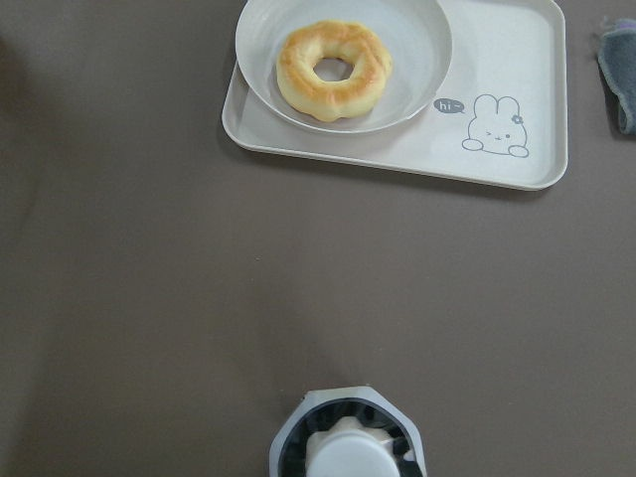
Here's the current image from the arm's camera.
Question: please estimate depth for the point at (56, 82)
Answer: I'd say 43.9 cm.

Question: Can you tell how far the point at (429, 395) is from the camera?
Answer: Roughly 34.7 cm from the viewpoint.

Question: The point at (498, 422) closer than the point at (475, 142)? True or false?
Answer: True

